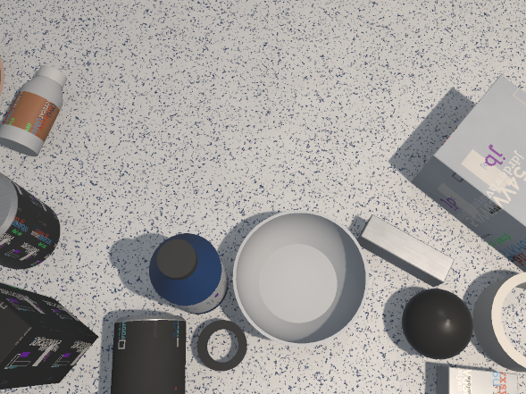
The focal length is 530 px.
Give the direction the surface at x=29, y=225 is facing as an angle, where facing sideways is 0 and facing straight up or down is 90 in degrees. approx. 0 deg
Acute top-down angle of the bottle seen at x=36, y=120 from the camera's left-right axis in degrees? approx. 73 deg
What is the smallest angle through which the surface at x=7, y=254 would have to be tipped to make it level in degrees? approx. 90 deg
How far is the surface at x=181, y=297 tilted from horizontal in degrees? approx. 60 deg
